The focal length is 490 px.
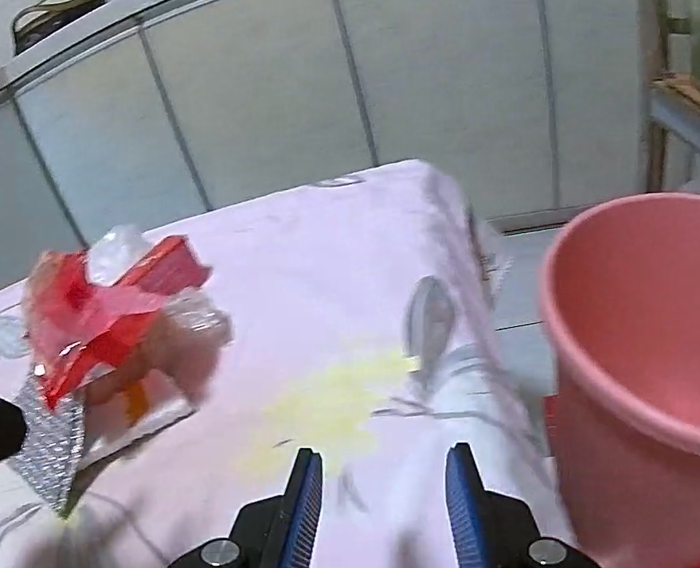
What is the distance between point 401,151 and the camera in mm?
1031

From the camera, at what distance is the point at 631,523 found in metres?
0.234

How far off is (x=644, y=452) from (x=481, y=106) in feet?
2.962

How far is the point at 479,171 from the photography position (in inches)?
41.29

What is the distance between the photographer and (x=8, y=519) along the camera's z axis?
0.734 ft

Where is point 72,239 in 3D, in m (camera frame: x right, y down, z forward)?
(-0.716, -0.129, 1.122)

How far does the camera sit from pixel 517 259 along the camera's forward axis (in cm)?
108.7

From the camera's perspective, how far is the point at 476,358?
0.235 metres

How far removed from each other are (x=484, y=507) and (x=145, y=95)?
1.083 metres

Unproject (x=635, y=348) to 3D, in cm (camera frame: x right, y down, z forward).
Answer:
(23.6, 5.0, 35.5)

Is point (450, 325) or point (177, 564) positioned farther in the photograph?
point (450, 325)

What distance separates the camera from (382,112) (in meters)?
0.977

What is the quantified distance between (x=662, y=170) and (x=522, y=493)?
0.540 m

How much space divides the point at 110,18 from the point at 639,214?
3.344ft

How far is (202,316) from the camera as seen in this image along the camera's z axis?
30.1cm

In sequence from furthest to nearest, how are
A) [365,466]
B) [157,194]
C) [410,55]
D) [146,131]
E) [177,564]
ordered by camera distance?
[157,194] > [146,131] > [410,55] > [365,466] > [177,564]

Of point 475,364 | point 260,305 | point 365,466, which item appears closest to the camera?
point 365,466

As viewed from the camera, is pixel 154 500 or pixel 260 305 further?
pixel 260 305

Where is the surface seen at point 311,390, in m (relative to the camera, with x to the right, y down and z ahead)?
(-0.021, 0.056, 0.255)

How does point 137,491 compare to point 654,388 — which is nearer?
point 137,491

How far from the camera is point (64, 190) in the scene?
106.9cm

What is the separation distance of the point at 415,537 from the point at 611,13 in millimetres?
1050

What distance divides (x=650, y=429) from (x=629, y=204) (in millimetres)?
190
